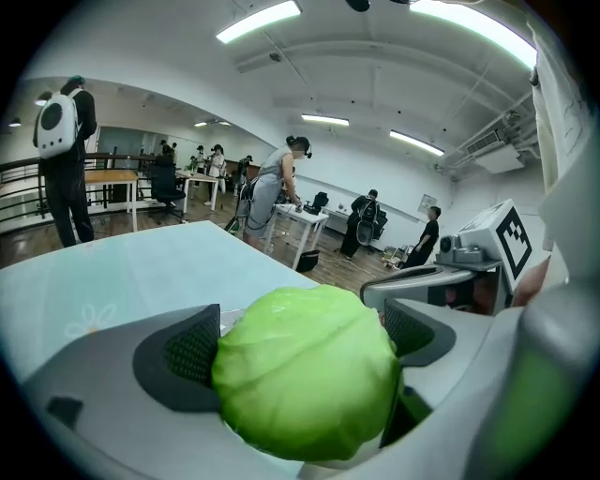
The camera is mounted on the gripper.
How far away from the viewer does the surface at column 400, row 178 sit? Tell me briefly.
Approximately 3.45 meters.
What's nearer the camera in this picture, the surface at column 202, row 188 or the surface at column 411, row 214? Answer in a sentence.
The surface at column 411, row 214 sits closer.
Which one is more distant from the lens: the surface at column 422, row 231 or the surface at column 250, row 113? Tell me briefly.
Looks like the surface at column 422, row 231.
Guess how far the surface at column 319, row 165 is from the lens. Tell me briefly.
Maybe 4.30 meters.
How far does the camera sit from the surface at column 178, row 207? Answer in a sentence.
That's 2.21 meters.
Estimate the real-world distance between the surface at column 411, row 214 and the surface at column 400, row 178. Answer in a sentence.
It's about 1.09 meters.
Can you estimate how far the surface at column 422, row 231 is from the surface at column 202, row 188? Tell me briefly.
Just about 7.22 meters.
